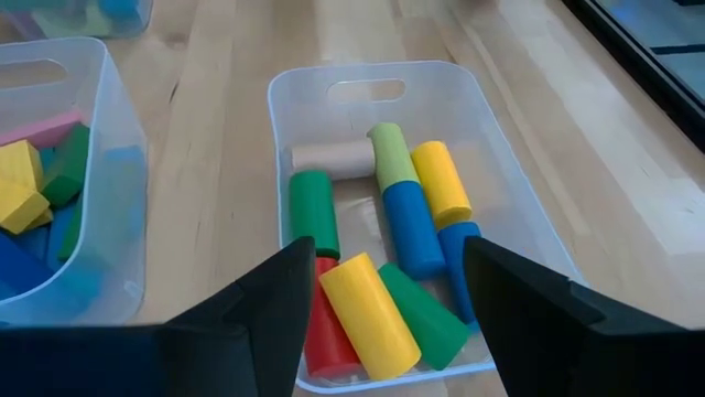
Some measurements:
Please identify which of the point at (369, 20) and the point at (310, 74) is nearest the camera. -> The point at (310, 74).
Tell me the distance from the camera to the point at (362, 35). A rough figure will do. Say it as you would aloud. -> Forty-two centimetres.
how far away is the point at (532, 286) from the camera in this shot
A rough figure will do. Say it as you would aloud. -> Seven centimetres.
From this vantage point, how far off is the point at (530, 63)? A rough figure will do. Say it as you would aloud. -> Forty centimetres.
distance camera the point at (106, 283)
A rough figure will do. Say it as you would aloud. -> Nineteen centimetres.
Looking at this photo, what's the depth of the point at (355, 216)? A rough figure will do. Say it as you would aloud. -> Twenty-seven centimetres.
